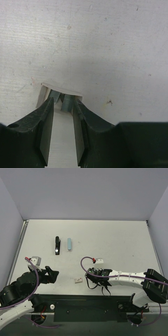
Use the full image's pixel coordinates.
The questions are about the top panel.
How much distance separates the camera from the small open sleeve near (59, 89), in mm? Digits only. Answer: 171
